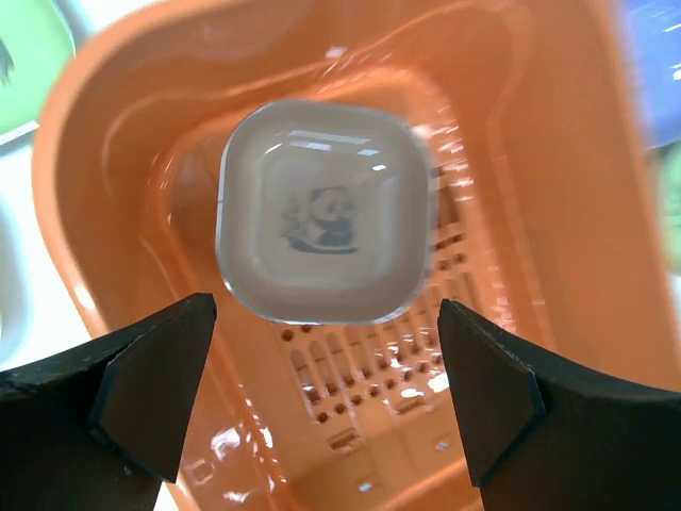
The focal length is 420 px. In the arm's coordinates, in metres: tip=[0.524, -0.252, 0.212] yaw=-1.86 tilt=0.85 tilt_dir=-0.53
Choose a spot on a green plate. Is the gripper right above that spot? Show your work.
Green plate: pixel (36, 42)
Going straight down, the gripper lands at: (278, 270)
Error right in the picture ~ -0.157 m
Error up in the picture ~ 0.152 m
Picture right, in the arm's axes = (cos(yaw), sin(yaw)) = (cos(-1.86), sin(-1.86)) = (-0.285, -0.958)
Picture up, in the arm's axes = (-sin(yaw), cos(yaw)) = (0.958, -0.285)
Move = error right * picture right + error up * picture up = -0.157 * (-0.285, -0.958) + 0.152 * (0.958, -0.285) = (0.190, 0.107) m
Goal = tip + move = (0.524, -0.252) + (0.190, 0.107) = (0.714, -0.145) m
Length of the move = sqrt(0.190**2 + 0.107**2) = 0.218 m
Lined up (within 0.02 m)? 0.218 >= 0.02, so no
